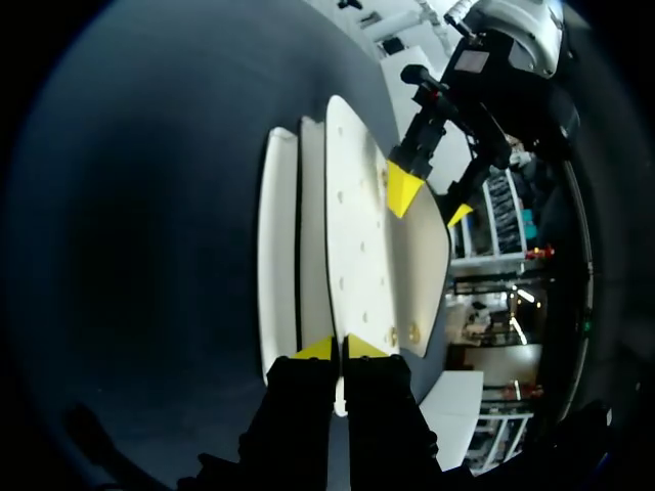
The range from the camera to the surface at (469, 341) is 3.183 metres.
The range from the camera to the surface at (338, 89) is 0.244 metres.
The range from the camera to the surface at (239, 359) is 0.116 metres.
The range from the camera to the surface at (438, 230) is 0.161 metres.
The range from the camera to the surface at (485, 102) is 0.099 metres.
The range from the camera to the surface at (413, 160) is 0.140 metres.
